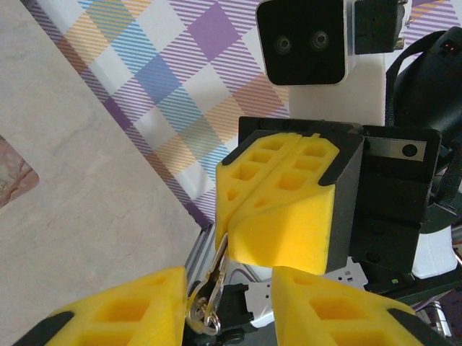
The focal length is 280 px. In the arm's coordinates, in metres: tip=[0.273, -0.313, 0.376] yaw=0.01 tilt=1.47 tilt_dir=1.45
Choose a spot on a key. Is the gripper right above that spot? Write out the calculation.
Key: pixel (216, 270)
Spot straight below the gripper: below the picture
Offset right in the picture ≈ -0.005 m
Offset up in the picture ≈ 0.002 m
Picture right, in the arm's axes = (cos(yaw), sin(yaw)) = (cos(0.01), sin(0.01)) = (1.000, 0.010)
Picture up, in the arm's axes = (-sin(yaw), cos(yaw)) = (-0.010, 1.000)
Move = offset right × picture right + offset up × picture up = -0.005 × (1.000, 0.010) + 0.002 × (-0.010, 1.000) = (-0.005, 0.002) m
New position = tip + move = (0.273, -0.313) + (-0.005, 0.002) = (0.268, -0.311) m
Distance to move = √((-0.005)² + 0.002²) = 0.005 m
Lined up (within 0.02 m)? 0.005 < 0.02, so yes
